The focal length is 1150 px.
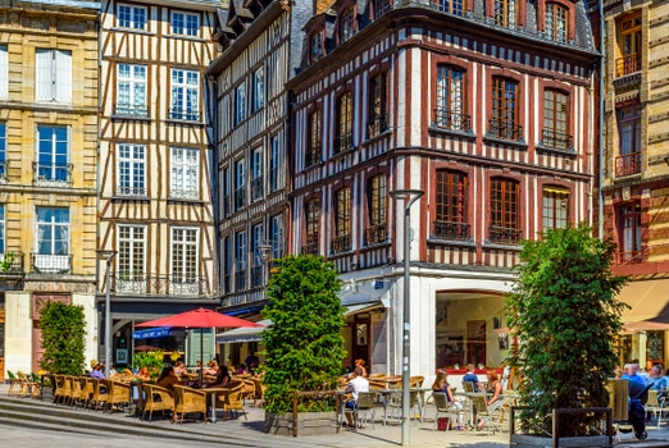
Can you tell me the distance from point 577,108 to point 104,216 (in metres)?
16.7

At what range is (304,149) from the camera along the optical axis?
2934cm

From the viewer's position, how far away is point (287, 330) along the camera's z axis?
16.8m

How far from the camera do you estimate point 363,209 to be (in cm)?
2583

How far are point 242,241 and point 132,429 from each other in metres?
16.3

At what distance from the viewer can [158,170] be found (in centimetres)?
3754

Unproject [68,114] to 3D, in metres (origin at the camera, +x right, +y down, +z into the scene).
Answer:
(-8.23, -3.42, 36.39)

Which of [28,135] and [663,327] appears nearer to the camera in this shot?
[663,327]

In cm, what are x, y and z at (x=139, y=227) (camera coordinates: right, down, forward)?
(-620, 9, 3735)

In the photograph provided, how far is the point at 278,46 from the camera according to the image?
102ft

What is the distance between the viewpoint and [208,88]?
125ft

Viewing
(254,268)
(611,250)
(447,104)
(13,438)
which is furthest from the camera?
(254,268)

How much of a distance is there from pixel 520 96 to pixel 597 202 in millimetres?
3077

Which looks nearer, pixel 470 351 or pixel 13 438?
pixel 13 438

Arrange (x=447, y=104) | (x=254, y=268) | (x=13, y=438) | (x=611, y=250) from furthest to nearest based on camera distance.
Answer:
(x=254, y=268), (x=447, y=104), (x=13, y=438), (x=611, y=250)

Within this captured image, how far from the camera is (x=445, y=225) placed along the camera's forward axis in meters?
24.5

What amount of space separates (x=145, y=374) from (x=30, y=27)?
17.1 m

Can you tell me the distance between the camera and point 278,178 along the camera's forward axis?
102ft

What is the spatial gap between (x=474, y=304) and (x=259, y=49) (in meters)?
10.9

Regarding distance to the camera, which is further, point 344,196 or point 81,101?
point 81,101

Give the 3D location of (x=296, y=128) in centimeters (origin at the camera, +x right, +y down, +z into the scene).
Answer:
(-98, -248, 3004)

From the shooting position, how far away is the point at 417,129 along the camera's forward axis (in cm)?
2421

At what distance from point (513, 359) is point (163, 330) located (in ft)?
74.0
